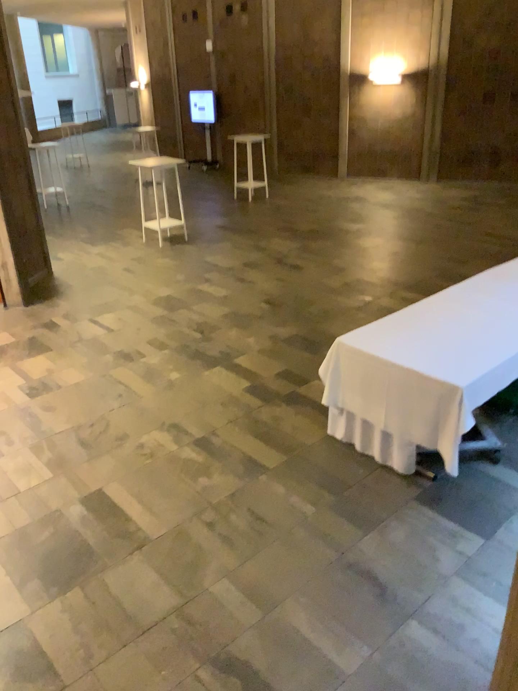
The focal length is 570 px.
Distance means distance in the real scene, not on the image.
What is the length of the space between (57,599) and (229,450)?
139 cm

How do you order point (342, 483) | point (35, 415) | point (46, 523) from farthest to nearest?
1. point (35, 415)
2. point (342, 483)
3. point (46, 523)

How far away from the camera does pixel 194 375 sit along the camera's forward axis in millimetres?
4734

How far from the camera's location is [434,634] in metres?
2.49

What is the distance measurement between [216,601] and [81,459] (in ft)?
4.88

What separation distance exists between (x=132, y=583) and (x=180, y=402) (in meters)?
1.71

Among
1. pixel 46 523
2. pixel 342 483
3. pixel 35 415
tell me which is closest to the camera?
pixel 46 523

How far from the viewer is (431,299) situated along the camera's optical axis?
13.4 feet

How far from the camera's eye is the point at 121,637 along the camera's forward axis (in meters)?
2.53

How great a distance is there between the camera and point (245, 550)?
2.97 meters

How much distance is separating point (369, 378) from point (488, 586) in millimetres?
1253

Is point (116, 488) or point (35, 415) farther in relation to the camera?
point (35, 415)

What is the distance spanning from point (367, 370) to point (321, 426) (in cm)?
73

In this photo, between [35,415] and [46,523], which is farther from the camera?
[35,415]

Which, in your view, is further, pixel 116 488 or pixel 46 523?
pixel 116 488

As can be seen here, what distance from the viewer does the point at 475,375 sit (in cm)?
311

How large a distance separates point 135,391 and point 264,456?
52.8 inches

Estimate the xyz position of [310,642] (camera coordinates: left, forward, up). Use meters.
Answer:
(-0.22, 2.46, -1.30)

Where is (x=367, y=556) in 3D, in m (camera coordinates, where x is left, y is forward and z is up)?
(-0.55, 2.91, -1.10)

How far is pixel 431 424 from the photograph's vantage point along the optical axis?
3.22 m

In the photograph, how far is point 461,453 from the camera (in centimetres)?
355

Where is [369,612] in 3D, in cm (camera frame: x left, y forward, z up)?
(-50, 260, -124)

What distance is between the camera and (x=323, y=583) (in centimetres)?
276
